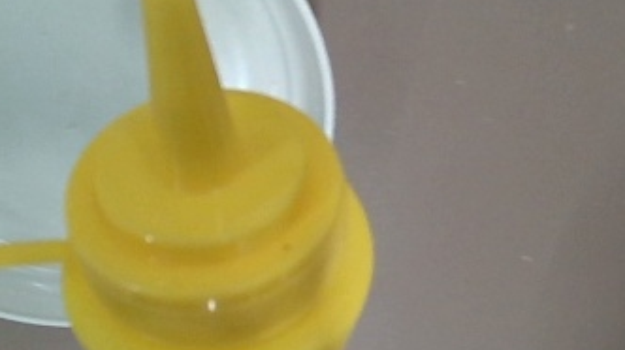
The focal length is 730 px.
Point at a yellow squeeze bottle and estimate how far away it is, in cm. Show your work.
Location: (219, 266)
Edge pixels: (69, 241), (351, 328)
Size in pixels = √((351 − 69)² + (328 − 241)²) = 295 px
Actual size ≈ 3.7 cm
Distance from the camera = focal length × actual size / size in pixels = 730 × 3.7 / 295 = 9.2 cm
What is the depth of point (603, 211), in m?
0.35
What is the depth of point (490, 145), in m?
0.32
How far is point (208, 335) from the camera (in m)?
0.09
